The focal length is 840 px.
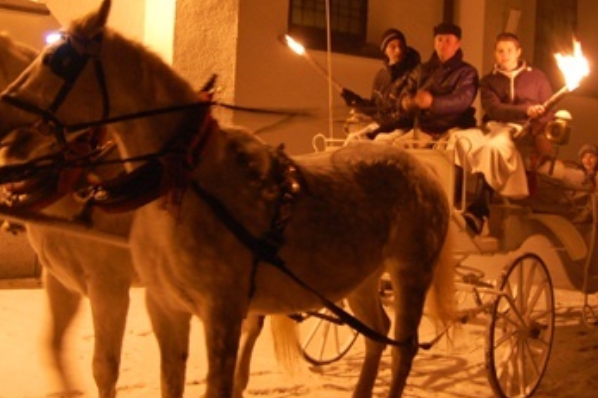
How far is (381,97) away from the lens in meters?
6.71

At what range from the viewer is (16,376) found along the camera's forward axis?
19.0 ft

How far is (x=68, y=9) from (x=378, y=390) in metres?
5.65

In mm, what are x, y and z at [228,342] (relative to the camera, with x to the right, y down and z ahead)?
(-302, 616, 3699)

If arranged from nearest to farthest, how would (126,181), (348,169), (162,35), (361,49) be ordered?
(126,181) → (348,169) → (162,35) → (361,49)

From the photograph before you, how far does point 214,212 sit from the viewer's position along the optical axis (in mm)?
3662

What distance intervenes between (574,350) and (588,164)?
3056 mm

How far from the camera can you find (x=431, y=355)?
278 inches

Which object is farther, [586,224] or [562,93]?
[586,224]

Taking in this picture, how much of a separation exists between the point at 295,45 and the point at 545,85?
218 centimetres

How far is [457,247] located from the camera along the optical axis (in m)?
6.08

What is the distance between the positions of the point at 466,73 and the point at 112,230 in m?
3.28

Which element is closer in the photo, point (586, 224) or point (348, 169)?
point (348, 169)

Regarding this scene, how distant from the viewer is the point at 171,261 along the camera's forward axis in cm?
365

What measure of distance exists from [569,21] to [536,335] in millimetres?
11057

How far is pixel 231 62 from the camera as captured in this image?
31.5ft

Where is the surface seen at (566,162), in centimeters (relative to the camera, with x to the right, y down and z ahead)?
(248, -33, 761)

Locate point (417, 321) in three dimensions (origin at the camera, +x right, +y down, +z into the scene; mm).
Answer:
(696, 712, 4901)

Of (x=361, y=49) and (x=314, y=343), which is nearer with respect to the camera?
(x=314, y=343)

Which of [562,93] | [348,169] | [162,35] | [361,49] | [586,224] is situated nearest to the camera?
[348,169]

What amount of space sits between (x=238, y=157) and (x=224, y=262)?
0.52 metres

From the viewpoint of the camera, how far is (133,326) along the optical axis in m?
7.45

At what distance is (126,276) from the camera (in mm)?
4246
